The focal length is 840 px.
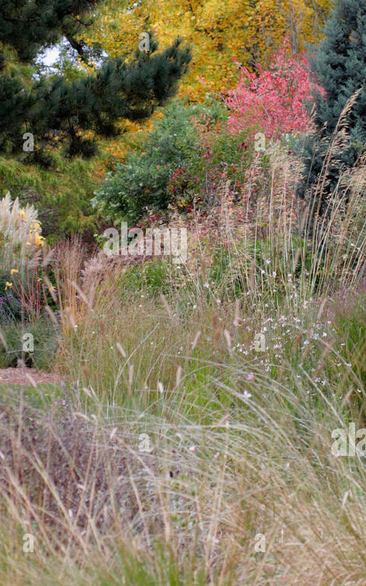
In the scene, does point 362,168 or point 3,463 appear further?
point 362,168

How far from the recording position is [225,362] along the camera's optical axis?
4832 mm

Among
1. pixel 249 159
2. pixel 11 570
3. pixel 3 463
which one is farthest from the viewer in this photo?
pixel 249 159

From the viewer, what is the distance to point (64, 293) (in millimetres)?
6991

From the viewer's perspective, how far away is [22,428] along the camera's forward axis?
324 centimetres

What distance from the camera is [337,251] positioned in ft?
18.2

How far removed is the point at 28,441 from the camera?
3262 millimetres

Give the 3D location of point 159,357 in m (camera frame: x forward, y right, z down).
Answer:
(4.91, -0.14, 0.38)

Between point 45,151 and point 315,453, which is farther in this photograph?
point 45,151

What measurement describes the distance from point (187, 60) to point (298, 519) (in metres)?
6.37

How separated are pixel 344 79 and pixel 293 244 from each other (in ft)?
15.6

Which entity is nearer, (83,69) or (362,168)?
(362,168)

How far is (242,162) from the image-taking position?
10699 millimetres

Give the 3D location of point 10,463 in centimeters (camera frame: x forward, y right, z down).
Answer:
(321, -66, 65)

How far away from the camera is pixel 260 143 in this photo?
25.3ft

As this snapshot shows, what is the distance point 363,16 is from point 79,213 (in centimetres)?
1192

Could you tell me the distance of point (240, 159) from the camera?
36.2 ft

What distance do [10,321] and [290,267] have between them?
351 cm

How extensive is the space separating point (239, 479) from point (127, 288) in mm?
4607

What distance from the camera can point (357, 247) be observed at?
592 cm

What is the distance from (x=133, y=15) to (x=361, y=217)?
1665 centimetres

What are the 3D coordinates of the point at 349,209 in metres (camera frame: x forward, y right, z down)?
(5.52, 1.08, -0.55)

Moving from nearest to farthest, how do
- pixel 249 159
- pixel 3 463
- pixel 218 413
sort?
pixel 3 463
pixel 218 413
pixel 249 159
